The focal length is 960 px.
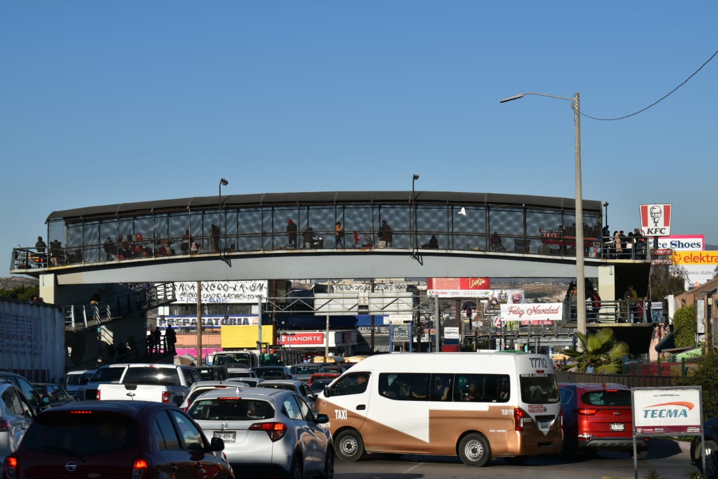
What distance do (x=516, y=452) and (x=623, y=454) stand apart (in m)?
5.77

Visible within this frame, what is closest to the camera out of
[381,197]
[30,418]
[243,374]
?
[30,418]

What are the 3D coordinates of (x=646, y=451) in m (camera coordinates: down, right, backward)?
(4.44, 6.04, -20.27)

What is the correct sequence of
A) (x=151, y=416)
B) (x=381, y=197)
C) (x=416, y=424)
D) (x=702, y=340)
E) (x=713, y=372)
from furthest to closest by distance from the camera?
(x=702, y=340)
(x=381, y=197)
(x=713, y=372)
(x=416, y=424)
(x=151, y=416)

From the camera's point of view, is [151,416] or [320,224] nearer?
[151,416]

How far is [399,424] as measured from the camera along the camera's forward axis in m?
18.6

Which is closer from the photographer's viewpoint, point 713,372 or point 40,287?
point 713,372

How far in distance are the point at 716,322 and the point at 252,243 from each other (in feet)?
61.8

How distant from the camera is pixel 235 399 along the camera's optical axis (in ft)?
44.8

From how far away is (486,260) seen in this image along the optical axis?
39250mm

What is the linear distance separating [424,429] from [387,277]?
2101 centimetres

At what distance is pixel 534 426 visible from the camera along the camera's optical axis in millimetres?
18031

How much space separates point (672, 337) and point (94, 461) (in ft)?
205

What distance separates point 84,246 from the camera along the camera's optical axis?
42812 mm

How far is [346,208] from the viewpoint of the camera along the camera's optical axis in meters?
40.5

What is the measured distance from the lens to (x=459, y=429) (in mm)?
18250

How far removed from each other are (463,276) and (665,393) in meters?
24.9

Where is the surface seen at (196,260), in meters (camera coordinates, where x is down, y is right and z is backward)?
(0.90, -6.84, -40.66)

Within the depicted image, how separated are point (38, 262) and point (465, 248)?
1892 centimetres

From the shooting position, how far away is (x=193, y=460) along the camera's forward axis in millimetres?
10047

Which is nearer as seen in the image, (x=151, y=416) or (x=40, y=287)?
(x=151, y=416)

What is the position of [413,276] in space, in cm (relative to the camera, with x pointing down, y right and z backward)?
(154, 225, -4019)

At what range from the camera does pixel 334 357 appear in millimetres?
70000
